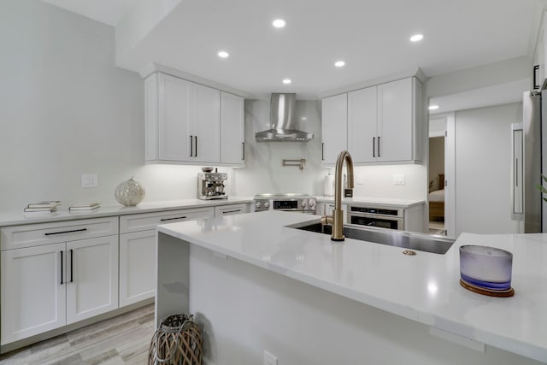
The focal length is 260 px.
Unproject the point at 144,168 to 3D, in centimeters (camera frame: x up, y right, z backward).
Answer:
(16, -153, -307)

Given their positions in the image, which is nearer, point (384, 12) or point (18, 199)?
point (384, 12)

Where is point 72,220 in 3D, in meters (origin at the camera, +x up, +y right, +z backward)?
(-0.31, -1.63, -2.10)

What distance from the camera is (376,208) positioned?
3.01m

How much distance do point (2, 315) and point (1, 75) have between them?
1.92 meters

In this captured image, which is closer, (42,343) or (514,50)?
(42,343)

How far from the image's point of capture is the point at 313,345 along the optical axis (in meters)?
1.07

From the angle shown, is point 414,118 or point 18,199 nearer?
point 18,199

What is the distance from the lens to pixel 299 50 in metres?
2.49

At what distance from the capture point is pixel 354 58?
105 inches

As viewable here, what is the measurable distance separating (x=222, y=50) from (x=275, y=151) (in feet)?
6.03

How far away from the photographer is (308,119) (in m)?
4.02

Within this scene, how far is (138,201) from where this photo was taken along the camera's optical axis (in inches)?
103

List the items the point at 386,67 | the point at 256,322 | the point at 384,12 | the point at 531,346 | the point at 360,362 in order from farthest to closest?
the point at 386,67, the point at 384,12, the point at 256,322, the point at 360,362, the point at 531,346

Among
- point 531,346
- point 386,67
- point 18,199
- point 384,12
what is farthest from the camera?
point 386,67

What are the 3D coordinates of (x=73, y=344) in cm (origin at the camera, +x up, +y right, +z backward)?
(-124, -153, -198)

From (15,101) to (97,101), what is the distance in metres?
0.63

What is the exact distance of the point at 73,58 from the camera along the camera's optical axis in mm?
2557

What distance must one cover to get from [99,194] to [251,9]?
2332 millimetres

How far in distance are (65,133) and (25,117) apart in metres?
0.30

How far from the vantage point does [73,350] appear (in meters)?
1.91

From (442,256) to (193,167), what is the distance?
3.12 meters

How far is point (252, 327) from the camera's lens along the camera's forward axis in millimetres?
1316
